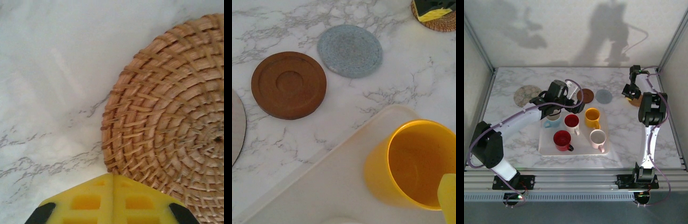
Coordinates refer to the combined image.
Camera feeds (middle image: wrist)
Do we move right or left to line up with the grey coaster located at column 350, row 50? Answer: right
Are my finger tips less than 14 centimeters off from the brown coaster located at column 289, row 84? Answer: Nope.
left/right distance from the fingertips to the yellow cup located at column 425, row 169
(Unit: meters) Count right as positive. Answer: 0.112
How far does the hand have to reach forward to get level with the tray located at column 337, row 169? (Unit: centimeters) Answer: 13.5
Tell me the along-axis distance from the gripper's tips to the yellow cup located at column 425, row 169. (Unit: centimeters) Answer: 12.5
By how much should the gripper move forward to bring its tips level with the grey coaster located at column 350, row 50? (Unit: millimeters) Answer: 285
